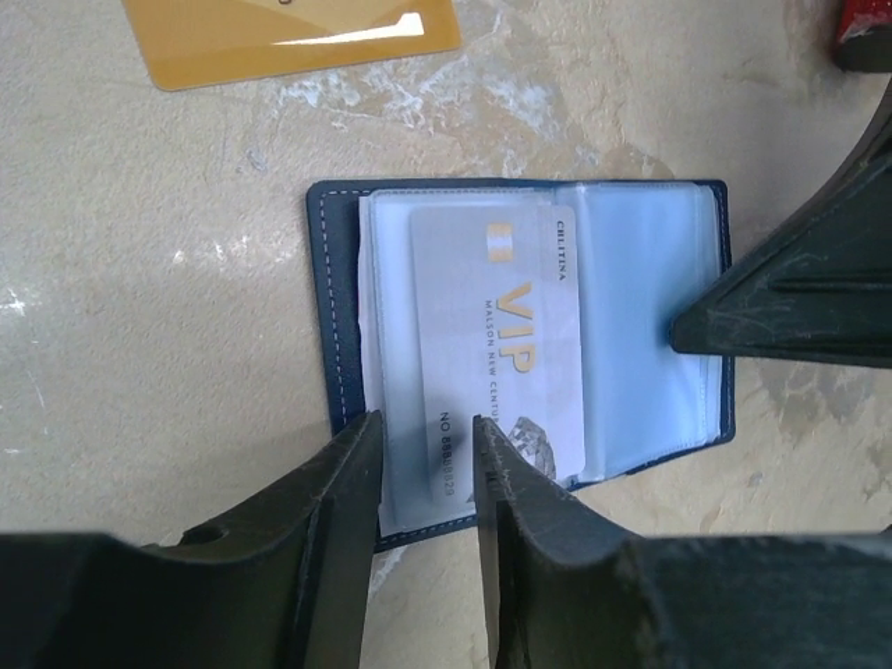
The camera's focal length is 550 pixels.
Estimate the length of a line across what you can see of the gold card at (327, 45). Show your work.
Real size ~ 8.4 cm
Edge pixels: (140, 45), (459, 45)
Apparent size = 459 - 140 = 319 px
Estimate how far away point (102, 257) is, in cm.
12.4
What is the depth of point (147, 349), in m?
0.129
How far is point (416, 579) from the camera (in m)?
0.163
